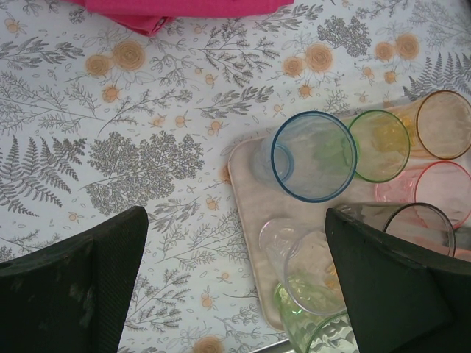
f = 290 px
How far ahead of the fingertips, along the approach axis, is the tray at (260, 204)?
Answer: 5.7 in
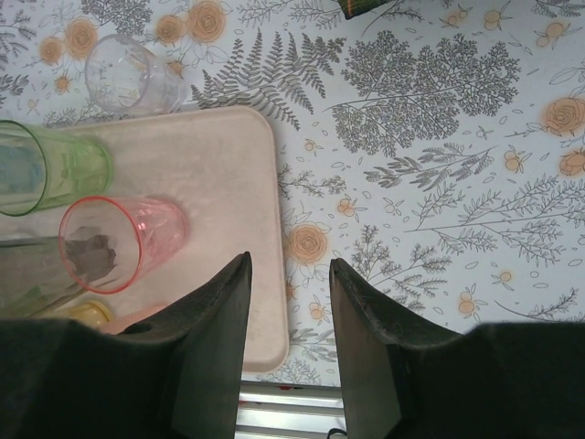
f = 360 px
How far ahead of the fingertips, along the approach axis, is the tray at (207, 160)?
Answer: 7.7 in
